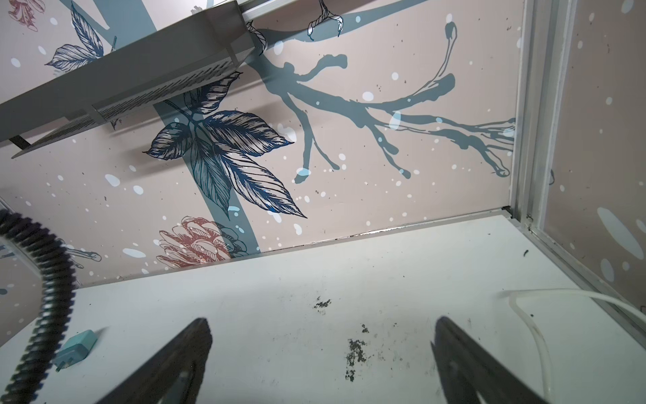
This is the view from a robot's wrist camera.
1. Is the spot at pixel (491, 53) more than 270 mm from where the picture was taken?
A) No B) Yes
B
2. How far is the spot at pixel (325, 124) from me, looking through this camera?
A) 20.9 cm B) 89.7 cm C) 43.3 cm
C
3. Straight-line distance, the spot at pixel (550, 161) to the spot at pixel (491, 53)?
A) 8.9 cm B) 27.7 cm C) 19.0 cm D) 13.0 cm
C
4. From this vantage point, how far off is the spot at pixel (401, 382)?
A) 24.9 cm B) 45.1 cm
A
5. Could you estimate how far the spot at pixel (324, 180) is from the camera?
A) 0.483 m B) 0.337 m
A
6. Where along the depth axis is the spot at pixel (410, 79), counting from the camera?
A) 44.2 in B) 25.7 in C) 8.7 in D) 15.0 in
D
